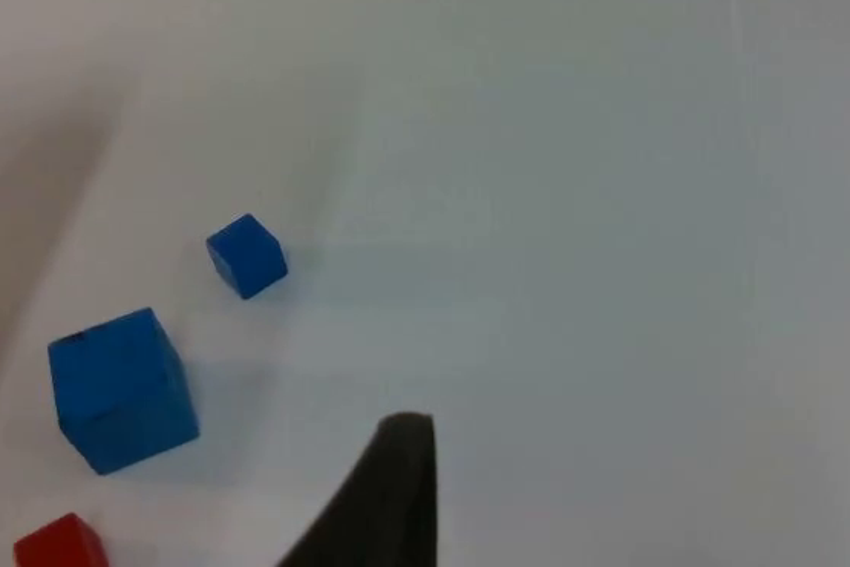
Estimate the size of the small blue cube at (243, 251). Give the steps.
Real size ≈ 3.9 cm
Endpoints: (227, 225), (266, 286)
Size in the image = √((266 − 227)² + (286 − 225)²) = 72 px
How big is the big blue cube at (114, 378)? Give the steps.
Real size ≈ 6.6 cm
Endpoints: (95, 327), (143, 456)
Size in the image = √((143 − 95)² + (456 − 327)²) = 138 px
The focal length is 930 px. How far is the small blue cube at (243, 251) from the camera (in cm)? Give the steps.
Distance = focal length × real size ÷ size in the image = 930 × 3.9 ÷ 72 = 50.4 cm
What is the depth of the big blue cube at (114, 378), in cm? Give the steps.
Distance = focal length × real size ÷ size in the image = 930 × 6.6 ÷ 138 = 44.5 cm
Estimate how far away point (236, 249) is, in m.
0.50
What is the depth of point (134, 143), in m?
0.60
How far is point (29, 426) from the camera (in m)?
0.47
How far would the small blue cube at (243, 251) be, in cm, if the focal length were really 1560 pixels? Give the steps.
Distance = focal length × real size ÷ size in the image = 1560 × 3.9 ÷ 72 = 84.5 cm
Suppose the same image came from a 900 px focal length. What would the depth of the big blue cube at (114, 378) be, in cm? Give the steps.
Distance = focal length × real size ÷ size in the image = 900 × 6.6 ÷ 138 = 43.0 cm
